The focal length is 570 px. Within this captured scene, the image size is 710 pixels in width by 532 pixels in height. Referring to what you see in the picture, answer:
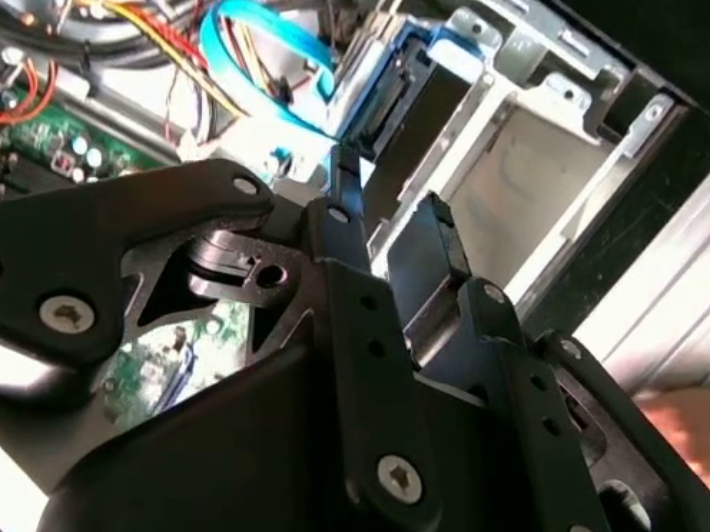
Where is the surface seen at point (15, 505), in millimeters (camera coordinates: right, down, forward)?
(-38, 27, 63)

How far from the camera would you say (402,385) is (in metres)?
0.079

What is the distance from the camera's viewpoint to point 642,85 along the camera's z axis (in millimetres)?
164

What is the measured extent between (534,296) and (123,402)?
11.95 inches

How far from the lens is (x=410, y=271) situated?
5.66 inches

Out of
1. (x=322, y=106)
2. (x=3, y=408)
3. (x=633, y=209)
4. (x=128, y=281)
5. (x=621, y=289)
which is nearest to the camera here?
(x=3, y=408)

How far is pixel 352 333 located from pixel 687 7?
0.138 metres

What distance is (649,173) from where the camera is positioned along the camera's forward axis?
6.66 inches

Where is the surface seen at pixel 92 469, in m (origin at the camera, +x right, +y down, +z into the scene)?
(-0.027, 0.021, 0.059)

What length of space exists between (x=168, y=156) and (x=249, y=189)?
0.775 feet

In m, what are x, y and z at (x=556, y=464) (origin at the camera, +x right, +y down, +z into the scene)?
(0.028, 0.028, 0.080)

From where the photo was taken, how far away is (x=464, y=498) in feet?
0.250

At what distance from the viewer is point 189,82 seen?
30.9 cm

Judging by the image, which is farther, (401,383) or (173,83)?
(173,83)

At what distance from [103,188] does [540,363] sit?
80mm

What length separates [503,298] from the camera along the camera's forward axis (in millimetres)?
124

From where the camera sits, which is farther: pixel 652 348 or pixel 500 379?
pixel 652 348

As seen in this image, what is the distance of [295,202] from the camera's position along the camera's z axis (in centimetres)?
12.1

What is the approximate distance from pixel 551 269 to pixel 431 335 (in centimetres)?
7.6

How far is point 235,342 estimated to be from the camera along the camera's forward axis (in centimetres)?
36.8

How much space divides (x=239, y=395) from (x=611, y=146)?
0.487 ft

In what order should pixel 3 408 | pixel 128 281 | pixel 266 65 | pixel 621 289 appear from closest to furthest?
pixel 3 408 → pixel 128 281 → pixel 266 65 → pixel 621 289

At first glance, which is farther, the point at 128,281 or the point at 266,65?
the point at 266,65
